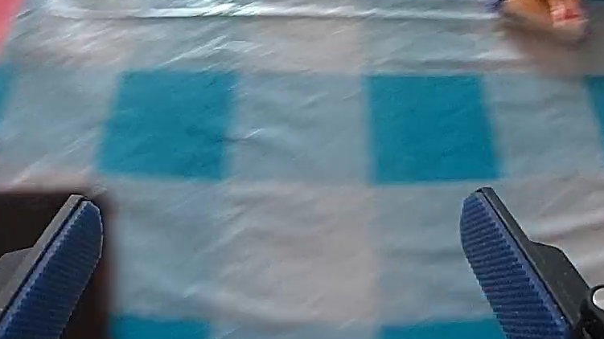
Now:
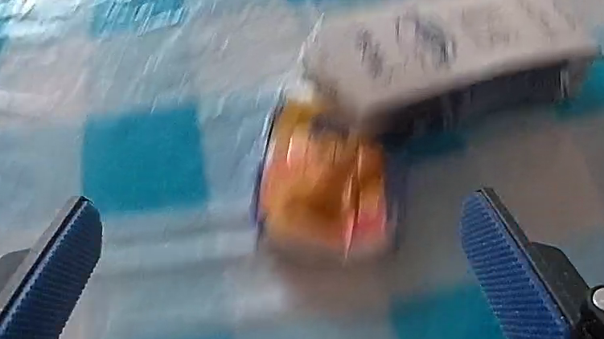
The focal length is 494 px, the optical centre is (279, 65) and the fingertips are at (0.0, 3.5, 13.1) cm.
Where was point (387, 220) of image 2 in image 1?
[581, 15]
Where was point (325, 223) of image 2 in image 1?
[539, 4]
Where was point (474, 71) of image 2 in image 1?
out of view
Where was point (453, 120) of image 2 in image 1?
out of view
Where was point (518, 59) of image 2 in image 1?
out of view
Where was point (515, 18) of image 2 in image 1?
out of view
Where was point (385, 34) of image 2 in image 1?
out of view
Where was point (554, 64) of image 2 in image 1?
out of view
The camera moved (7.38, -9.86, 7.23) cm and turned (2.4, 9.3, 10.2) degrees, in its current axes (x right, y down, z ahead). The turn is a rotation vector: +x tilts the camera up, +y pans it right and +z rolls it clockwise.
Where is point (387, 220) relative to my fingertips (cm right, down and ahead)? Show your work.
Match in image 1: (581, 15)
Lens distortion: too large to triangulate
Estimated depth ≈ 17.6 cm
Right of the camera ≈ 4.1 cm
Down from the camera ≈ 5.8 cm
From the fingertips = (right, down, depth) − fingertips = (4.1, 5.8, 17.6) − (0.0, 3.5, 13.1) = (4.1, 2.3, 4.5) cm
Between the fingers? no
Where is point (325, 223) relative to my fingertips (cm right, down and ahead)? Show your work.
Match in image 1: (539, 4)
Lens distortion: too large to triangulate
Estimated depth ≈ 17.5 cm
Right of the camera ≈ 1.7 cm
Down from the camera ≈ 5.8 cm
From the fingertips = (right, down, depth) − fingertips = (1.7, 5.8, 17.5) − (0.0, 3.5, 13.1) = (1.7, 2.3, 4.4) cm
Between the fingers? no
